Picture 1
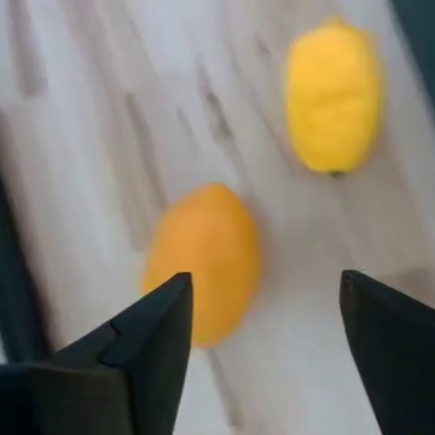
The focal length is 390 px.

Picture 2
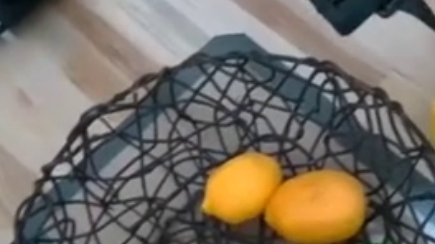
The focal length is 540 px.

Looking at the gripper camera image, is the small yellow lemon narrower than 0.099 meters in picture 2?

yes

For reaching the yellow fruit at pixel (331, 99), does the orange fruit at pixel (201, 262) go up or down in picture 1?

up

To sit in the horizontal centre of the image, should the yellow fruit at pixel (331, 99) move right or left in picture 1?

left

